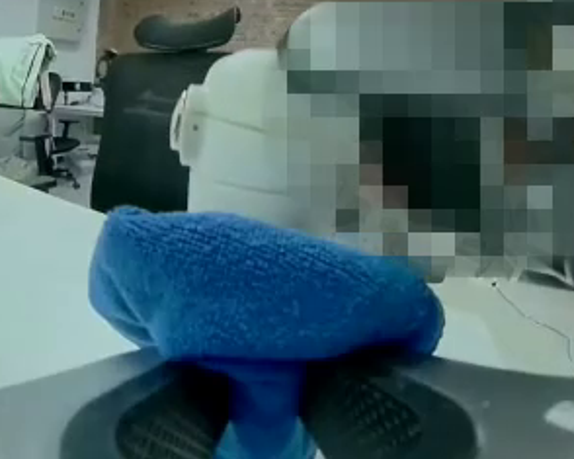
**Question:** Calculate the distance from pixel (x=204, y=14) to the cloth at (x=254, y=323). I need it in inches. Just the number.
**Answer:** 128

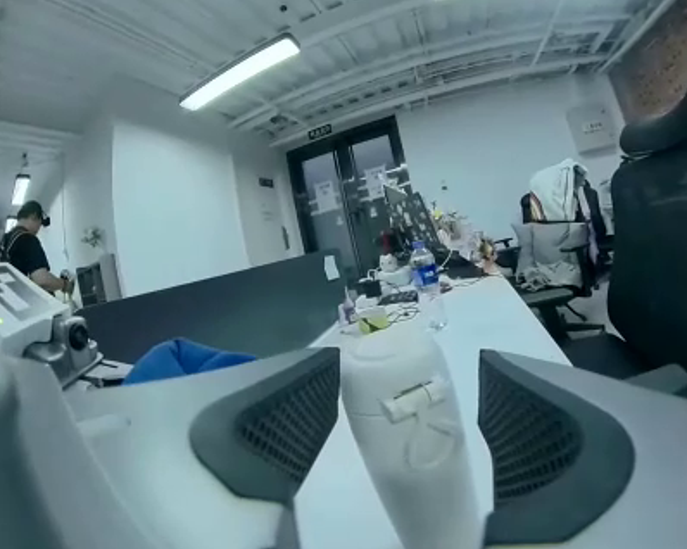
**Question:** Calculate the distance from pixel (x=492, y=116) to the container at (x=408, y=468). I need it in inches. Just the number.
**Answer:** 143

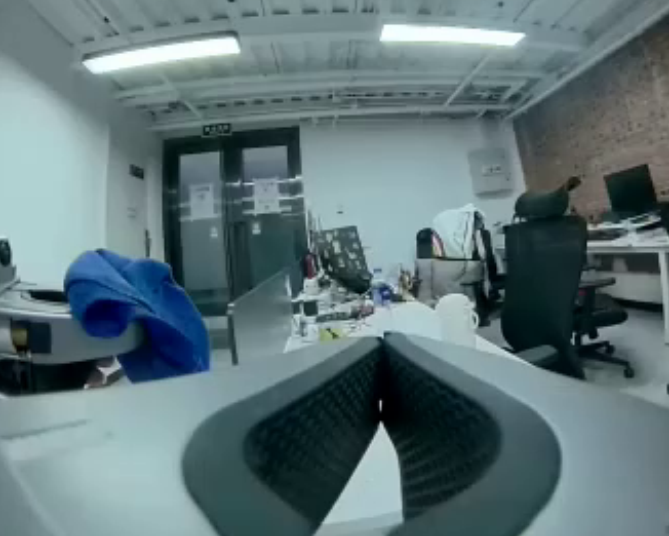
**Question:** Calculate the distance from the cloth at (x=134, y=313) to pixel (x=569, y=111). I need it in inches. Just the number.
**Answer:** 156

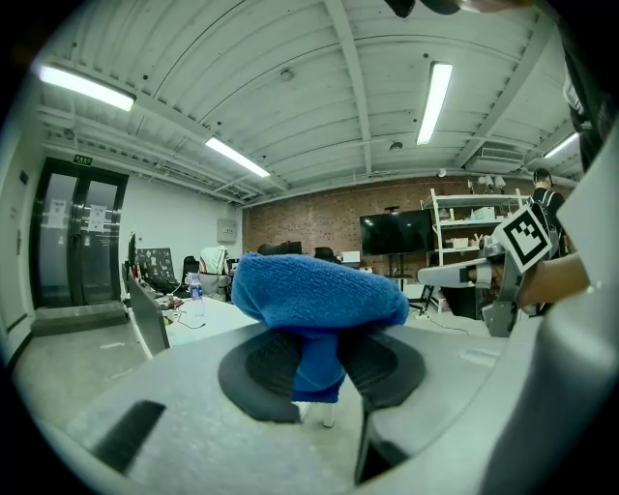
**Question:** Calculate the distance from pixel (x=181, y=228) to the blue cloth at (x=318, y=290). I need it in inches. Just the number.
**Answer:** 151

